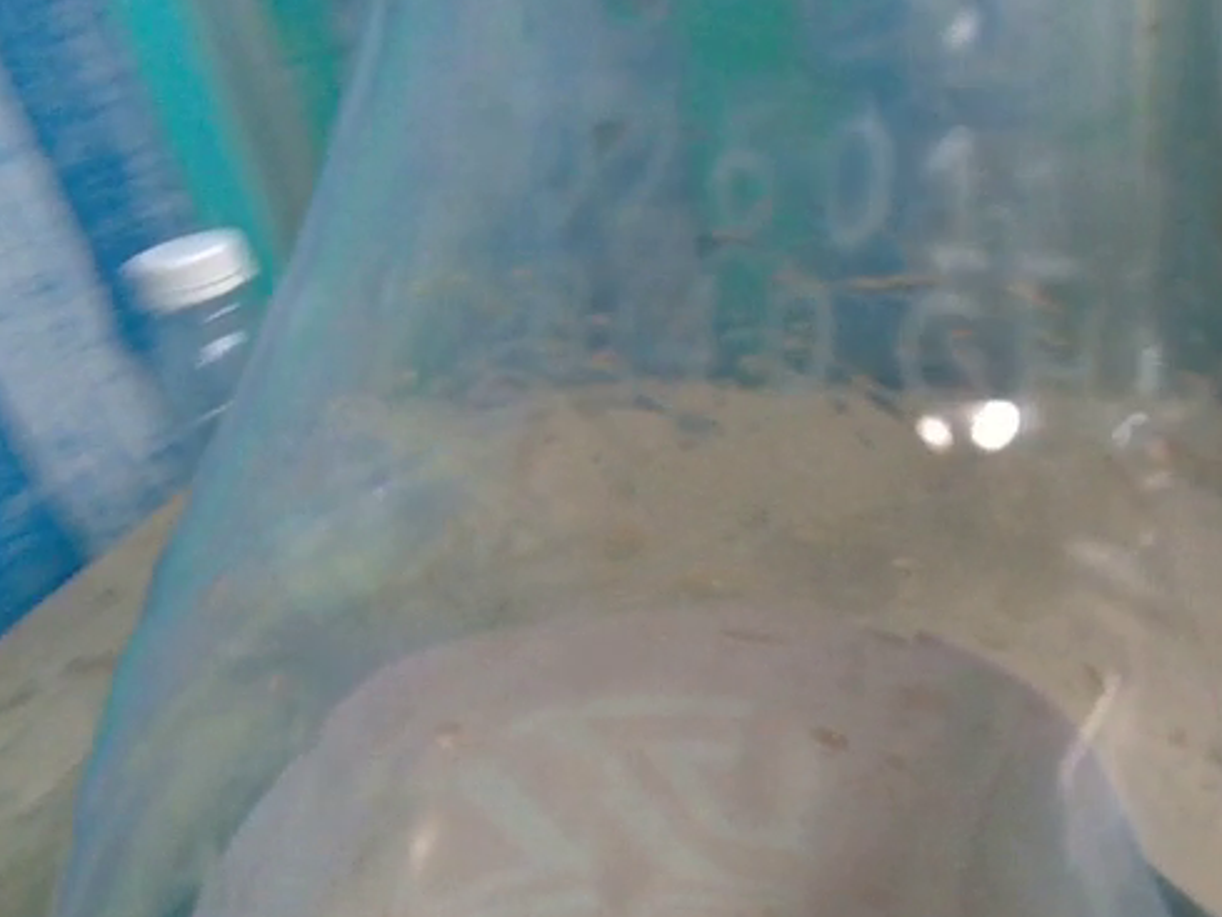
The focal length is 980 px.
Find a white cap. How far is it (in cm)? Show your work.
Pixel: (198, 268)
Opposite edges: (135, 289), (249, 251)
Apparent span = sqrt((249 - 135)^2 + (289 - 251)^2) = 120 px
Real span: about 4.4 cm
Depth = focal length * real span / apparent span = 980 * 4.4 / 120 = 35.9 cm
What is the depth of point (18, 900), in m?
0.372
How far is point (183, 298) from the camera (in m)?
0.372
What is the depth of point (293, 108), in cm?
71.0
